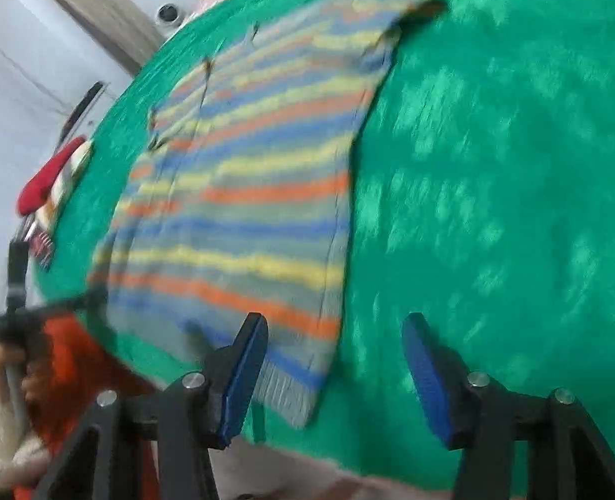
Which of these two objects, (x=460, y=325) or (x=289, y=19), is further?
(x=289, y=19)

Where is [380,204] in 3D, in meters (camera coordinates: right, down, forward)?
(0.037, -0.023, 0.151)

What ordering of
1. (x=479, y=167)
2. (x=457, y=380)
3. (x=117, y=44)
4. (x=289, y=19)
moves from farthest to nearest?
1. (x=117, y=44)
2. (x=289, y=19)
3. (x=479, y=167)
4. (x=457, y=380)

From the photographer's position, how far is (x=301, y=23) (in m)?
0.316

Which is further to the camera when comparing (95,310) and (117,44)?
(117,44)

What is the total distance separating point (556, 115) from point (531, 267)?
0.092 metres

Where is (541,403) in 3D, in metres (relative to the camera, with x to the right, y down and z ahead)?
(0.064, 0.044, 0.059)

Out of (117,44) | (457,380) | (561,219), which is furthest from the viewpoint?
(117,44)

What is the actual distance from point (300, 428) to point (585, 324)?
13.4 centimetres

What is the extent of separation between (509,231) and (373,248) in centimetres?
6.4

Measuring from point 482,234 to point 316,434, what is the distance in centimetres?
11.8

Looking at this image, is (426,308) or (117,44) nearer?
(426,308)

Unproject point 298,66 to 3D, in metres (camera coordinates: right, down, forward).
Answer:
(-0.011, -0.175, 0.258)

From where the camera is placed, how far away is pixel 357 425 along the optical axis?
0.387ft

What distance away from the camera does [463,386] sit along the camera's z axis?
7.0cm

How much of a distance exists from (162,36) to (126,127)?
211.1 centimetres

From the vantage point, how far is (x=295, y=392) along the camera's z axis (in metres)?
0.137

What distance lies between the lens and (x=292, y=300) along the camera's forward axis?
15.5cm

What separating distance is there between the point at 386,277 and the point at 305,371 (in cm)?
5.8

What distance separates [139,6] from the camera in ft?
5.318

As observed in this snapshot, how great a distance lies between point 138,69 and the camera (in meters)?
1.875

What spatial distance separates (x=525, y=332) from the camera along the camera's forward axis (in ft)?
0.313

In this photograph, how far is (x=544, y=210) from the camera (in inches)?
4.19
